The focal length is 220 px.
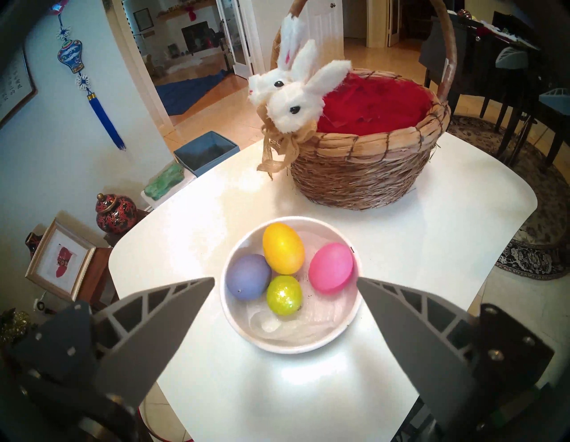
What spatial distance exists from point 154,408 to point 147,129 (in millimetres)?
1466

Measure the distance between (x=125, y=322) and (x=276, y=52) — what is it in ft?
0.93

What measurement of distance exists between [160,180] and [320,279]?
1280 millimetres

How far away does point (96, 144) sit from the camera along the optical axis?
976 mm

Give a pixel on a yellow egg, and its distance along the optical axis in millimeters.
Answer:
[282, 248], 206 millimeters

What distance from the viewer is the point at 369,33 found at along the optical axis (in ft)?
11.49

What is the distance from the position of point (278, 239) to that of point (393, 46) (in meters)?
5.35

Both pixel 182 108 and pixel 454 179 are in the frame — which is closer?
pixel 454 179

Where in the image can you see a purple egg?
(248,276)

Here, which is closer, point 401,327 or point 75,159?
point 401,327

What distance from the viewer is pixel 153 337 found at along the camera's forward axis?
2.61 inches

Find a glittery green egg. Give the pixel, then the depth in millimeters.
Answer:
(283, 295), 193 millimeters

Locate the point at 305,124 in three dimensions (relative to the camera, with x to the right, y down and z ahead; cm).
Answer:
(2.1, -9.6, 21.3)

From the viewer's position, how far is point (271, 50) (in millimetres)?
2715

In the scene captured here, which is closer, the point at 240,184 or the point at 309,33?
the point at 240,184

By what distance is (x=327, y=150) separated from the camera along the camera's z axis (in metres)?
0.22

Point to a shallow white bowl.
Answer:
(288, 340)

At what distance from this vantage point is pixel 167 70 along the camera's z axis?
4.04 m

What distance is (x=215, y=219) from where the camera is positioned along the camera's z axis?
0.34m

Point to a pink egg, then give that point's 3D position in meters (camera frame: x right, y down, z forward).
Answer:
(330, 267), at (0.044, 0.044, 0.201)

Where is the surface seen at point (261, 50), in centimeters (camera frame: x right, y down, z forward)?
(-33.0, -239.2, 278.7)

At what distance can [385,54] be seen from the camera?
331.3 centimetres
